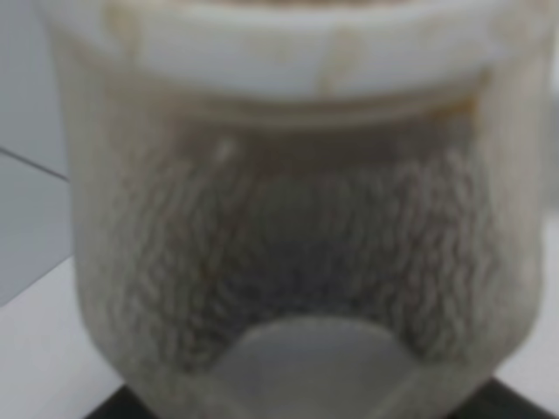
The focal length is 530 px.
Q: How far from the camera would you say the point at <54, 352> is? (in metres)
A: 0.291 metres.
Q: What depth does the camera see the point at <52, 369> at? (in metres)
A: 0.286 metres.
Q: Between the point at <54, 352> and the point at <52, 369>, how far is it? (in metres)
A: 0.009 metres.
